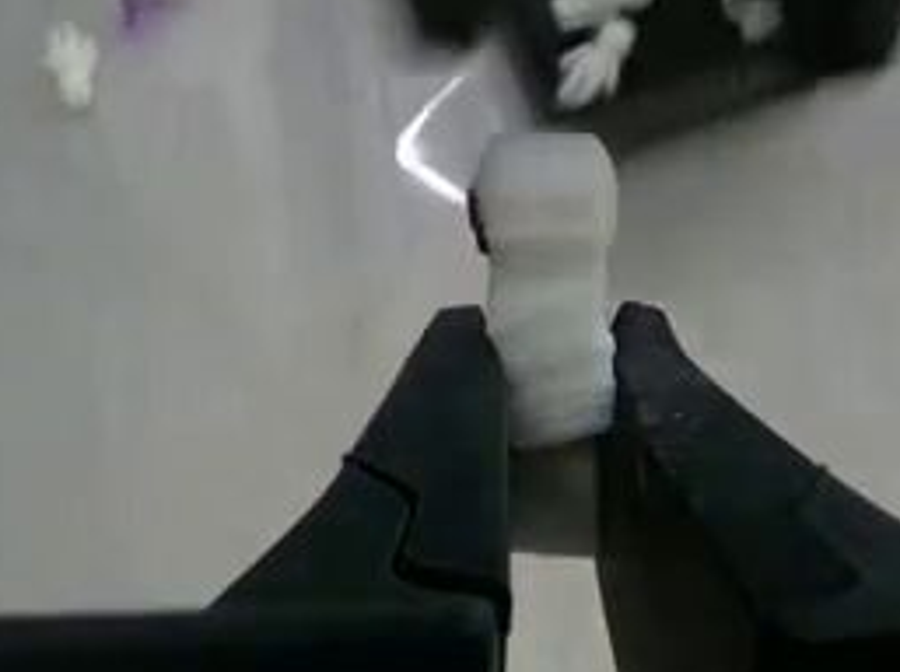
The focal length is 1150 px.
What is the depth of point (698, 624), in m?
0.071
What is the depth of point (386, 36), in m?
0.413
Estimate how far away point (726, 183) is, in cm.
35.8
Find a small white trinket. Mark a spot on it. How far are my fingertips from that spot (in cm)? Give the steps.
Where the fingertips would meet: at (580, 396), depth ≈ 10.9 cm
Small white trinket: at (544, 257), depth ≈ 9.5 cm
Ahead = object depth − fingertip depth = 9.5 − 10.9 = -1.4 cm
Right of the fingertips ≈ -0.4 cm
Down from the fingertips ≈ -1.4 cm
Straight-line distance = √(ahead² + right² + down²) = √((-1.4)² + (-0.4)² + (-1.4)²) = 2.0 cm
